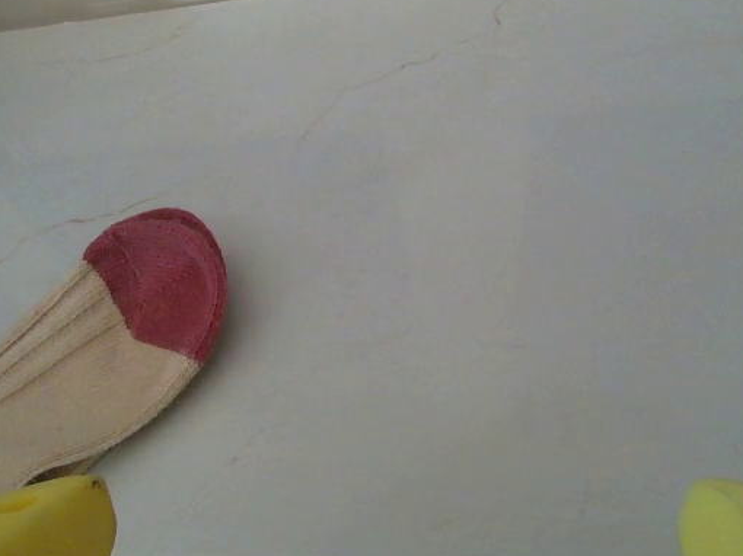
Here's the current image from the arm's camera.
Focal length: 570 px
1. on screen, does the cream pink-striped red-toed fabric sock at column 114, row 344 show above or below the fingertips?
Above.
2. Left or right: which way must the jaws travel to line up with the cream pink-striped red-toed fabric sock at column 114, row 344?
Left.
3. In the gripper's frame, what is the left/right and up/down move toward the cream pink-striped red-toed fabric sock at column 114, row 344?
Left 0.106 m and down 0.038 m.
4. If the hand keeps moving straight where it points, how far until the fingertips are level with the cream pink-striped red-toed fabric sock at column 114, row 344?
0.116 m.
